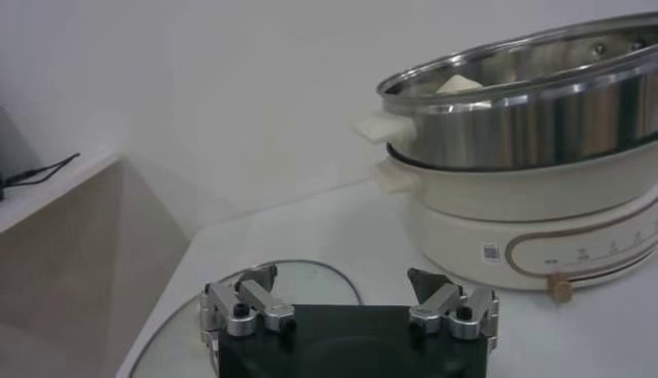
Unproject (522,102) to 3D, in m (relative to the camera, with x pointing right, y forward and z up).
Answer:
(0.153, 0.267, 0.070)

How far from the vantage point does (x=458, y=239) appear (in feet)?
1.21

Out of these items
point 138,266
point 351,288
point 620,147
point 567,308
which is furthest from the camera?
point 138,266

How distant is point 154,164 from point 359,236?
1.486 feet

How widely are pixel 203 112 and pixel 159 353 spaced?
42.7 centimetres

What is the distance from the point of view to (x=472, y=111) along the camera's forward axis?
0.29 metres

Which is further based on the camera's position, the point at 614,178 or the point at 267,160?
the point at 267,160

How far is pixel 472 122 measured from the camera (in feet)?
0.96

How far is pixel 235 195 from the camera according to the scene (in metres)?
0.73

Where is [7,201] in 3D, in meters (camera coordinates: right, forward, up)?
(-0.478, 0.496, -0.017)

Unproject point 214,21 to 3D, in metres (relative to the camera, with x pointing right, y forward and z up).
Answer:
(-0.205, 0.593, 0.299)

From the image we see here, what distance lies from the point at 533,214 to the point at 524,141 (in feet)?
0.24

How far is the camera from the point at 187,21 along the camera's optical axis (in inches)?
23.29

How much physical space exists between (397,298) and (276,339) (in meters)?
0.29

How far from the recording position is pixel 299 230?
607 millimetres

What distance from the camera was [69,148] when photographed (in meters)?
0.67

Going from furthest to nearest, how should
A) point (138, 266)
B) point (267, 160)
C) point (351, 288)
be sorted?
1. point (138, 266)
2. point (267, 160)
3. point (351, 288)

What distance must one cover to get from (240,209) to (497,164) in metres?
0.56

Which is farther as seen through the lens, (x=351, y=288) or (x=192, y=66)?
(x=192, y=66)

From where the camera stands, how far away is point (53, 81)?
0.62 meters

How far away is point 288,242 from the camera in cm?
57.9

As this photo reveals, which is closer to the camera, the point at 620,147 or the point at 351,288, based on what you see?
the point at 620,147

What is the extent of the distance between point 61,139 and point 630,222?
2.924 ft
